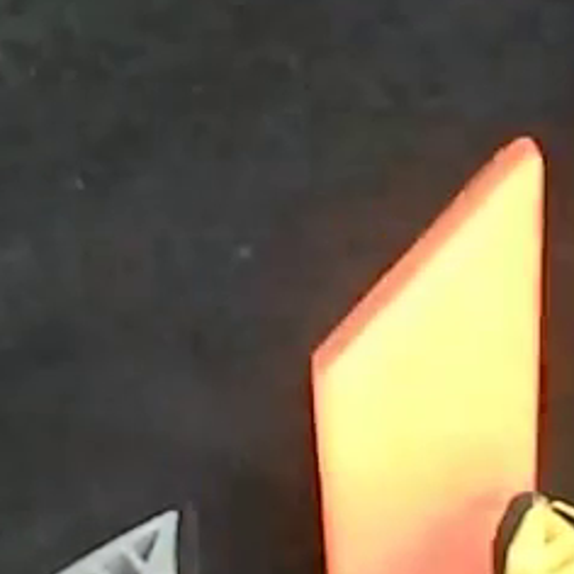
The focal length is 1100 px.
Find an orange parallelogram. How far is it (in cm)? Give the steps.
Position in the image: (429, 370)
Edge pixels: (317, 424), (536, 424)
Span in the image = 536 - 317 = 219 px
Real span ~ 2.7 cm
Depth = focal length * real span / span in the image = 1100 * 2.7 / 219 = 13.6 cm
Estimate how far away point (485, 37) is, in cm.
11.7
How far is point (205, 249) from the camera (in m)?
0.125
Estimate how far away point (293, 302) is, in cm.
12.8
